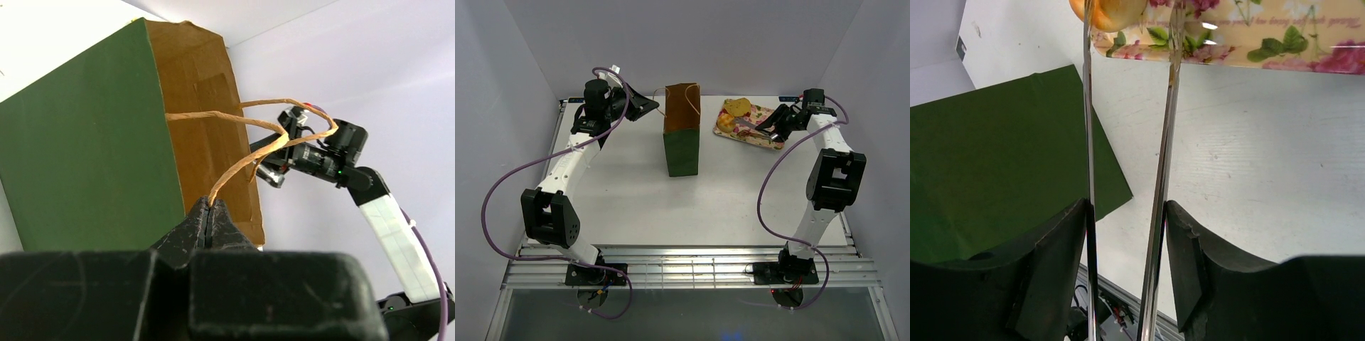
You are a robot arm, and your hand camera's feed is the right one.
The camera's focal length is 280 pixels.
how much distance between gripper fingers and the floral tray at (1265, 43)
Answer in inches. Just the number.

5.8

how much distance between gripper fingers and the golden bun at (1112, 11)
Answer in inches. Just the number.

6.9

